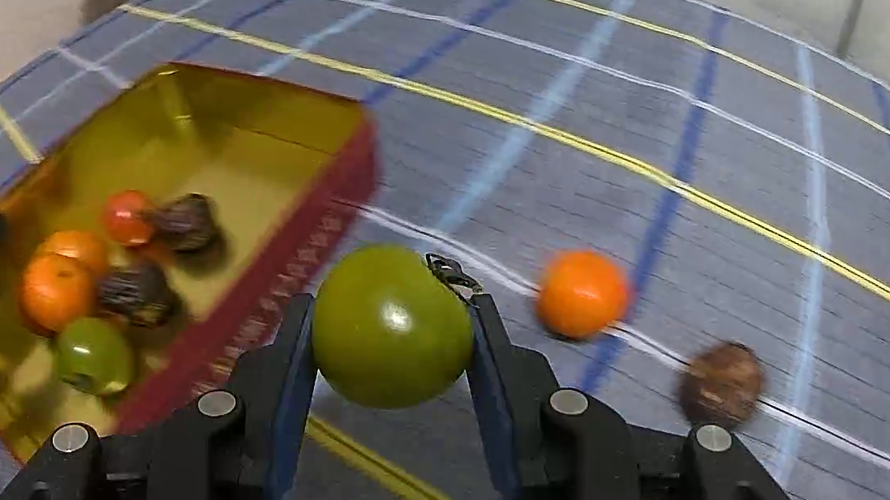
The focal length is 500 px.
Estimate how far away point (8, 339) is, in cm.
21.5
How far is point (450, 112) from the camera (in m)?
0.327
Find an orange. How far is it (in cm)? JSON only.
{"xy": [584, 294], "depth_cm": 18.5}
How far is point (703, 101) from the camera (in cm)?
31.8
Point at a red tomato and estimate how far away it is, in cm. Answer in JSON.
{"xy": [124, 220], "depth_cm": 24.6}
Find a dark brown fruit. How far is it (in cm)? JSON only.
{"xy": [724, 378], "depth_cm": 15.3}
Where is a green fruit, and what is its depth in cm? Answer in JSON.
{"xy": [390, 331], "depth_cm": 9.2}
